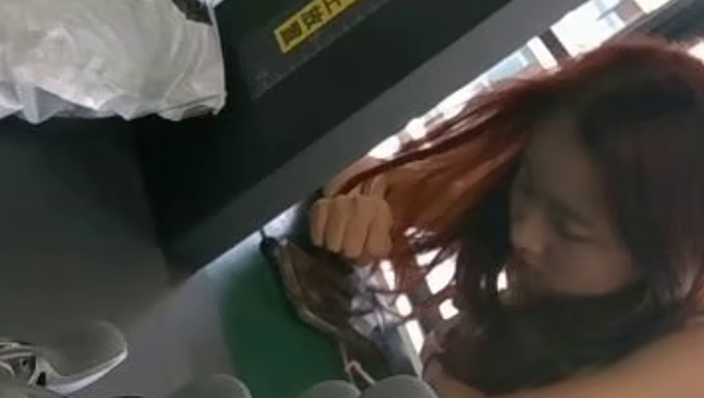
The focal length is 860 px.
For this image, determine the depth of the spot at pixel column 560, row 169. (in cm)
roughly 74.5 cm
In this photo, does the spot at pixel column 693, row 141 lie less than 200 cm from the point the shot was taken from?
yes
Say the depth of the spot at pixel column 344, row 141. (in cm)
roughly 46.8 cm
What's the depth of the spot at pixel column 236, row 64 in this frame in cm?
roughly 51.5 cm
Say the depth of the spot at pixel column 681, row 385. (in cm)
roughly 73.5 cm
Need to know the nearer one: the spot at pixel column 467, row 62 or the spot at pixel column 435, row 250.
the spot at pixel column 467, row 62
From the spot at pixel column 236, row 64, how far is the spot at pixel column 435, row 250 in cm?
roughly 42.3 cm
